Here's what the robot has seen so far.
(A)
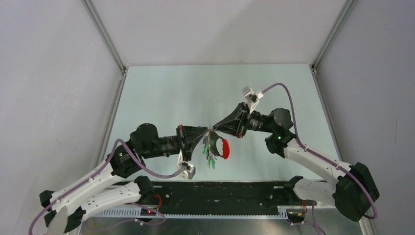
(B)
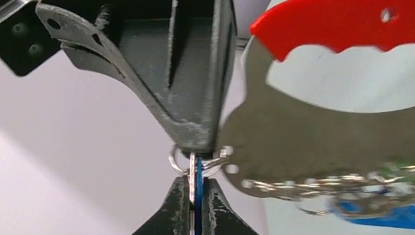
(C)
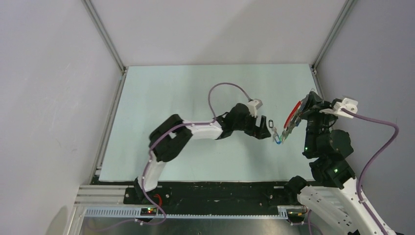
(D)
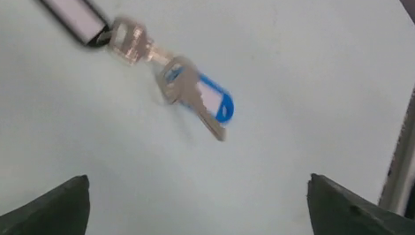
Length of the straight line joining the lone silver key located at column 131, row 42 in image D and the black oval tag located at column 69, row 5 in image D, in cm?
Estimated: 3.6 centimeters.
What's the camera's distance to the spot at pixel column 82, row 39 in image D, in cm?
19.4 centimeters or so.
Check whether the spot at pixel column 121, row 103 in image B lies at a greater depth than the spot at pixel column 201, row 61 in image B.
Yes
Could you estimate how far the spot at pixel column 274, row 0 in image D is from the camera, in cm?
I'd estimate 28.9 centimeters.
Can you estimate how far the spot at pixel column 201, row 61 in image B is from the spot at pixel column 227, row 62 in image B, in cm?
About 1.3 centimeters, straight-line.
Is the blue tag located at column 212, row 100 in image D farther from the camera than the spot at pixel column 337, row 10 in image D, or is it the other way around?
The spot at pixel column 337, row 10 in image D is further away.
